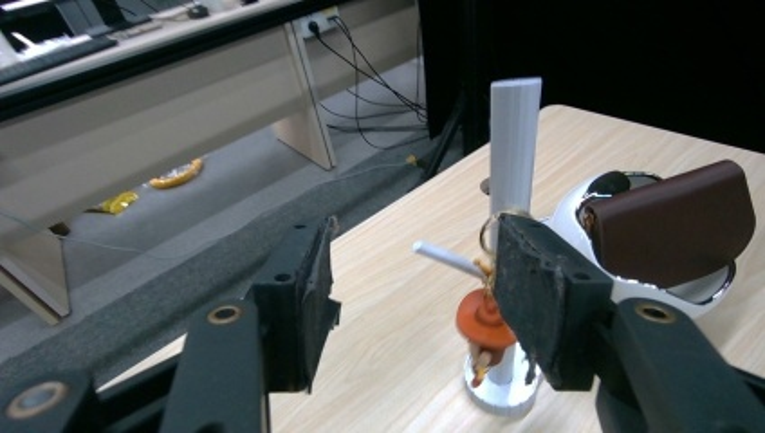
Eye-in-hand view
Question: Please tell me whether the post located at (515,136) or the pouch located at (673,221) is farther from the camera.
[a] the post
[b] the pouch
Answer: b

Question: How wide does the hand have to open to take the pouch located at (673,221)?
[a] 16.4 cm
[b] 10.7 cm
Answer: b

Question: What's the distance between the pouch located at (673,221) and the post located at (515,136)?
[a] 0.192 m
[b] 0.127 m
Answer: a

